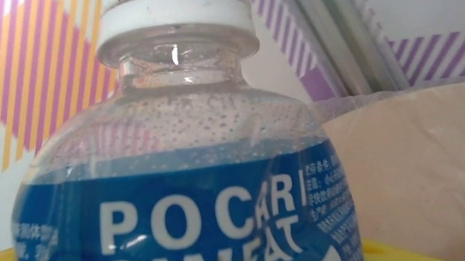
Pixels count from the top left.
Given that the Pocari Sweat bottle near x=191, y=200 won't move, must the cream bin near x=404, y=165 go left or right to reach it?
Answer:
left
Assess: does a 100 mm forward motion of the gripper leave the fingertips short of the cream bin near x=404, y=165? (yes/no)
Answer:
yes
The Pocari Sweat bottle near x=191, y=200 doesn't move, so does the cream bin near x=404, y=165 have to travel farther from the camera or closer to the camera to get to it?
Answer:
closer
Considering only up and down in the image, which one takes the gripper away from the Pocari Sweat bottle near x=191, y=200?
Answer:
down
